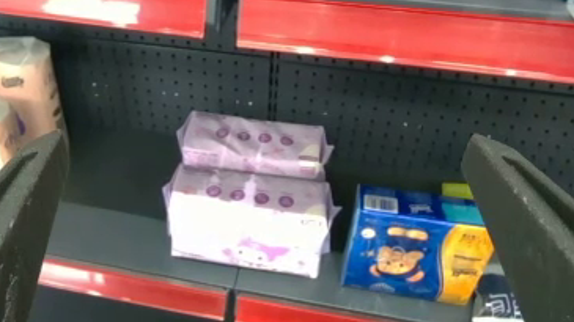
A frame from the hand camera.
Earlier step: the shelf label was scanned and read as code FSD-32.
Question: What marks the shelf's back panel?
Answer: The dark back panel is covered in rows of small holes.

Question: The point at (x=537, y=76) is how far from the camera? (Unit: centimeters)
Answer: Around 39.6 centimetres.

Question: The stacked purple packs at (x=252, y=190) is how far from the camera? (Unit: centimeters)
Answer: Around 65.9 centimetres.

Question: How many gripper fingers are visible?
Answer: Two gripper fingers are visible, one at each side.

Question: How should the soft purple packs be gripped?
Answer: Grip them gently around the sides so the soft plastic wrapping isn't crushed or torn.

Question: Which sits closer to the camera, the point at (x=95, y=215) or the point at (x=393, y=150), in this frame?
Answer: The point at (x=95, y=215).

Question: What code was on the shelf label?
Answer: The shelf label was read as FSD-32.

